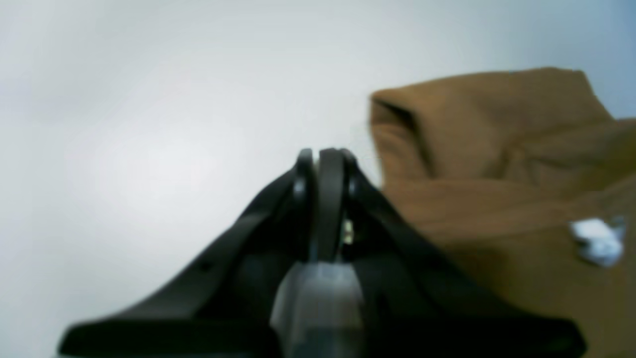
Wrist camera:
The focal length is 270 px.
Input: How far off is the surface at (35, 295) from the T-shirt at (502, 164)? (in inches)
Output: 8.3 in
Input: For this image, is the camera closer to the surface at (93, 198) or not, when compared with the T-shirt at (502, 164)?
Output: yes
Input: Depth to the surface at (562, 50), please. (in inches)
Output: 6.0 in
